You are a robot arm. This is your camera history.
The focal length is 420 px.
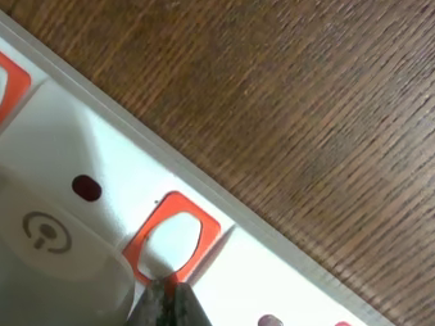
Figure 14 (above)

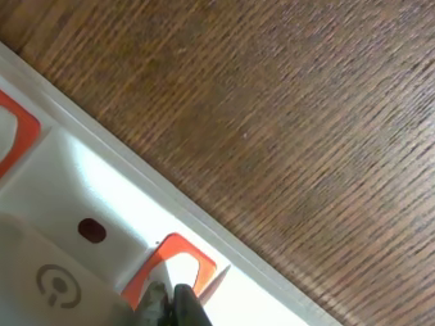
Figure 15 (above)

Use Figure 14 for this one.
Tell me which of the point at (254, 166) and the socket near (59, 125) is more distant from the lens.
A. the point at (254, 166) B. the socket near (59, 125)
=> A.
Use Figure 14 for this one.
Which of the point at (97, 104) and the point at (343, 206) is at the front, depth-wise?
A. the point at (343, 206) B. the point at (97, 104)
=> B.
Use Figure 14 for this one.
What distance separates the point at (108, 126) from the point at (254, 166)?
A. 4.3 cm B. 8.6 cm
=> A.
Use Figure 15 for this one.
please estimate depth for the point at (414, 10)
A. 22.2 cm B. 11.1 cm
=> B.
